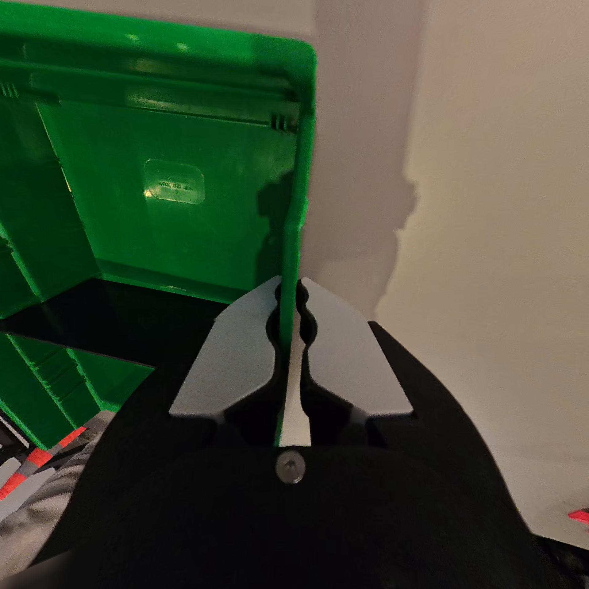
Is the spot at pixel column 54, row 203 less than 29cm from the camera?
yep
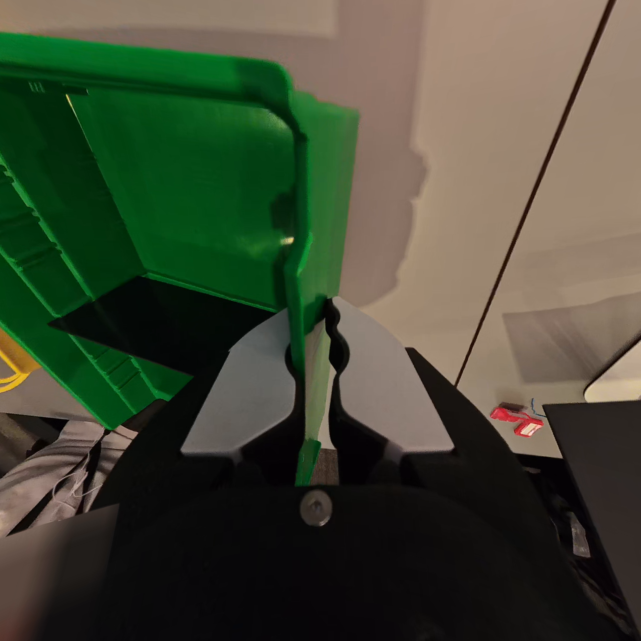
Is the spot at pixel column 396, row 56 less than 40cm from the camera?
yep
